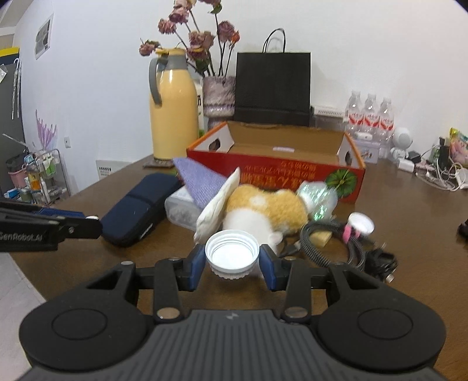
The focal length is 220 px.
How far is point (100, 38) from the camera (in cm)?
81.1
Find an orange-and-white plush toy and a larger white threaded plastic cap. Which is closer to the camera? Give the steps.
Orange-and-white plush toy: at (263, 209), depth ~ 24.0 cm
Larger white threaded plastic cap: at (232, 255), depth ~ 14.3 cm
Depths: 14.3 < 24.0
Closer: larger white threaded plastic cap
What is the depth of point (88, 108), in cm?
104.3
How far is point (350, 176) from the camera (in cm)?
32.5
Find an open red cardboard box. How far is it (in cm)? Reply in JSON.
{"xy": [292, 172], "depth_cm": 35.7}
